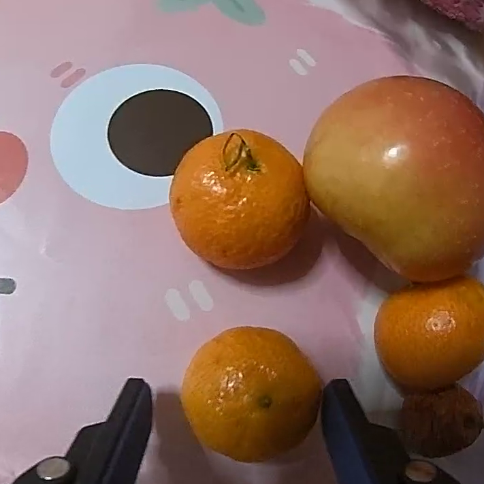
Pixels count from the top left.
1. Scanning the image like a line of English text, which would you come to first, the orange located at (x=250, y=389) or the smooth red apple?
the orange
2. To carry something from the orange located at (x=250, y=389) over to the smooth red apple, which direction in the camera image does the arm travel, right or left?
right
